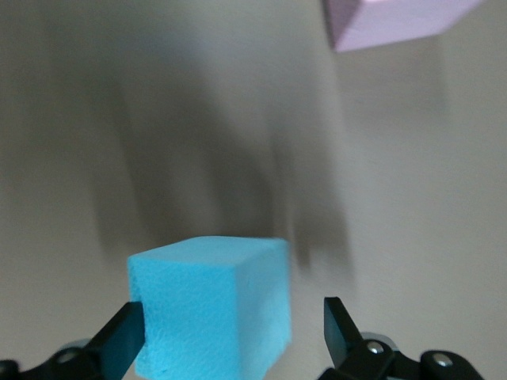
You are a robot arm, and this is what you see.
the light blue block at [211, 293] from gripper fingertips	4 cm
